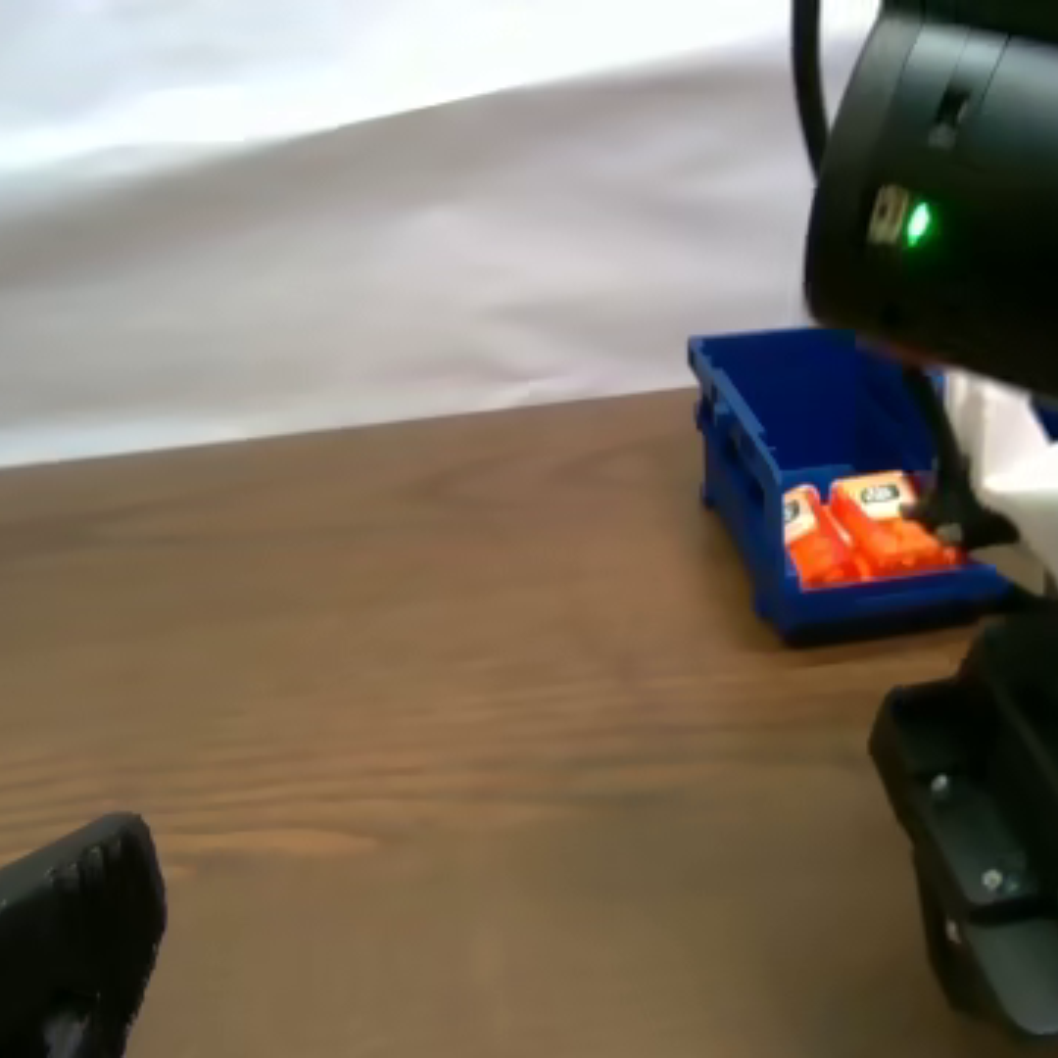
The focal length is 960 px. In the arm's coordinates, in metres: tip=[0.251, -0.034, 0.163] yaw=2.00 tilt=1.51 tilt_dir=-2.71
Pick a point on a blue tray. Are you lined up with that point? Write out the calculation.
Blue tray: pixel (753, 501)
Where the gripper would land if lowered straight down: below the picture
Gap right in the picture ≈ 0.039 m
Gap up in the picture ≈ 0.295 m
Picture right, in the arm's axes = (cos(yaw), sin(yaw)) = (cos(2.00), sin(2.00)) = (-0.416, 0.909)
Picture up, in the arm's axes = (-sin(yaw), cos(yaw)) = (-0.909, -0.416)
Move = gap right × picture right + gap up × picture up = 0.039 × (-0.416, 0.909) + 0.295 × (-0.909, -0.416) = (-0.284, -0.087) m
Goal = tip + move = (0.251, -0.034) + (-0.284, -0.087) = (-0.033, -0.121) m
Length of the move = √((-0.284)² + (-0.087)²) = 0.297 m
Lined up (within 0.02 m)? 0.297 ≥ 0.02, so no
